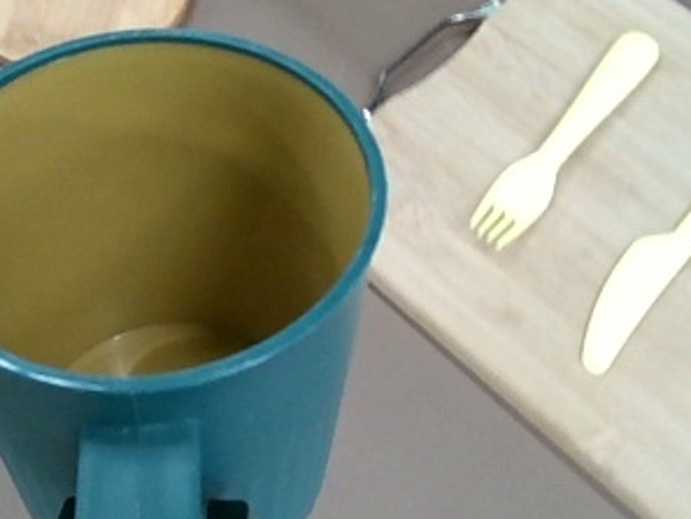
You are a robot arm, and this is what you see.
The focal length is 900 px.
Input: the depth at the cup near (145, 296), in millimetres? Roughly is fine.
Output: 224 mm
Input: Which is at less depth: point (347, 129) or point (424, 136)?
Output: Point (347, 129)
Input: Need depth of point (559, 5) from the camera. Answer in millimetres. Roughly is fine.
Output: 517 mm
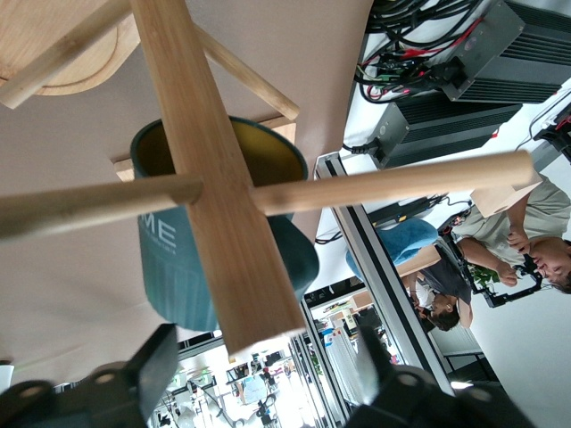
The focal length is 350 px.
Input: the depth at the cup near (192, 276), in millimetres? Roughly is fine.
Output: 140 mm
Input: Which is at less depth: point (496, 127) or point (44, 147)?
Output: Point (44, 147)
Input: Need depth of point (23, 176) from the camera. Answer in millimetres. Roughly is fine.
Output: 396 mm
